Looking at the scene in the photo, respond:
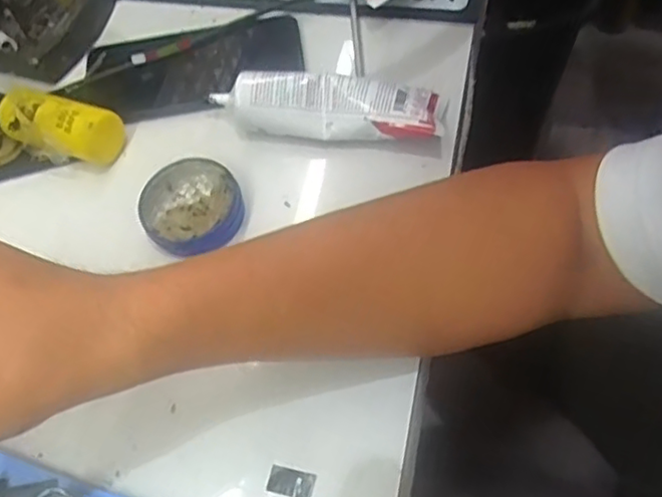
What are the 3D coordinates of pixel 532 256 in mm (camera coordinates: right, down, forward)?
(103, 4, 325)

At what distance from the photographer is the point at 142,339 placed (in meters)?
0.260

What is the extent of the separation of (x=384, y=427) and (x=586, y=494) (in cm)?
81.9

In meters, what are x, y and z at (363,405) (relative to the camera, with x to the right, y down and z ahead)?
(0.018, 0.085, 0.352)

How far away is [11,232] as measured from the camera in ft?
1.440

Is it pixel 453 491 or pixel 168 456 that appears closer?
pixel 168 456

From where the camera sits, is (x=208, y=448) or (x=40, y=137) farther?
(x=40, y=137)

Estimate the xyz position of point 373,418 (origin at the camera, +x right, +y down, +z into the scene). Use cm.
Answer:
(2.3, 9.2, 34.9)

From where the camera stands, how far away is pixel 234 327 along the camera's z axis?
0.922ft

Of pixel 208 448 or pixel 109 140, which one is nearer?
pixel 208 448

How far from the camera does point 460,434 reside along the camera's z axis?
1.044 m

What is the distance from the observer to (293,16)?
0.507 m

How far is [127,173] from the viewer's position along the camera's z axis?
18.19 inches

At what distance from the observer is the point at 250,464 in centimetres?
34.9

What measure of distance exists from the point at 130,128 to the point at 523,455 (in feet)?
2.736

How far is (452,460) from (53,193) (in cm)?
80.3

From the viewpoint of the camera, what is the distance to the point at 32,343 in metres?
0.241

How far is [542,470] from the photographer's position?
3.362 feet

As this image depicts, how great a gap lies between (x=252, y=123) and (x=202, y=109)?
0.172 ft

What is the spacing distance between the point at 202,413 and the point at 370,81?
0.237 m

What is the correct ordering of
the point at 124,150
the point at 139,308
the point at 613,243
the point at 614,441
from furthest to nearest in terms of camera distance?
the point at 614,441 > the point at 124,150 > the point at 613,243 > the point at 139,308

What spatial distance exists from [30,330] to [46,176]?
249mm

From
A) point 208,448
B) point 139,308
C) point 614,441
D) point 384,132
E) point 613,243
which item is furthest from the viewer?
point 614,441
